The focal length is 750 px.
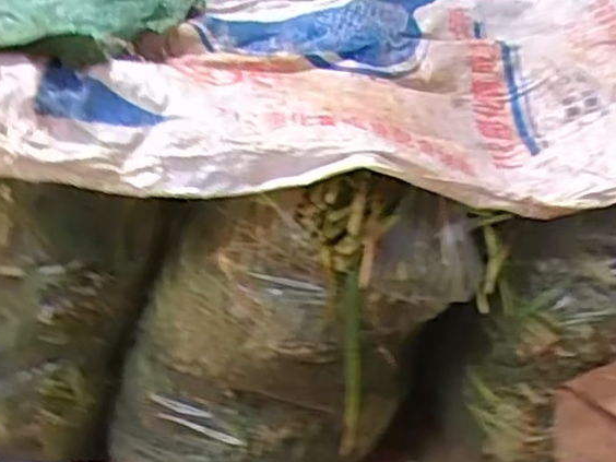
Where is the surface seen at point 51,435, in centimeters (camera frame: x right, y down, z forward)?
(-28.8, 23.0, 87.0)

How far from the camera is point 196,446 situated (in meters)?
0.86

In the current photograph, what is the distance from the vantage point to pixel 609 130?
2.405ft

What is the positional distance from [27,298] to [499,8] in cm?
71.0

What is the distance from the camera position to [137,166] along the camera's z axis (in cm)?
66.4

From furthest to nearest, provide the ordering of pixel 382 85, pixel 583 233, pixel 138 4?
1. pixel 138 4
2. pixel 382 85
3. pixel 583 233

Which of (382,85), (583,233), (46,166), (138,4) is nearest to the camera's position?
(46,166)

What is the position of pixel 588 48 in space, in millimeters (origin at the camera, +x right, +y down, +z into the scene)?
(343, -223, 905)

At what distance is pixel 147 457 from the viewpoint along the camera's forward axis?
89.3 centimetres

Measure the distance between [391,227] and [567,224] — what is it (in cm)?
17.7

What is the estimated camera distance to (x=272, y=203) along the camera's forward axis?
691 millimetres

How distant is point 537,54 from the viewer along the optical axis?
0.88 meters

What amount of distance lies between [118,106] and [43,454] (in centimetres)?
42.9

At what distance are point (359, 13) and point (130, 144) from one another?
0.42 meters

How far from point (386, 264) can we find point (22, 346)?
1.331 ft

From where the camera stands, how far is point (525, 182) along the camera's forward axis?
2.420 feet

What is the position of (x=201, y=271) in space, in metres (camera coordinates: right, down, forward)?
(-0.110, 0.041, 0.786)

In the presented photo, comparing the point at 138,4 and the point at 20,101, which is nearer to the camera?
the point at 20,101

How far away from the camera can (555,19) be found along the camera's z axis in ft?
3.26

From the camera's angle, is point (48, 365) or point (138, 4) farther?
point (138, 4)

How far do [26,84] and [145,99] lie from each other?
10.4 cm

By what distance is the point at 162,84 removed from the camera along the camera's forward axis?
715 millimetres
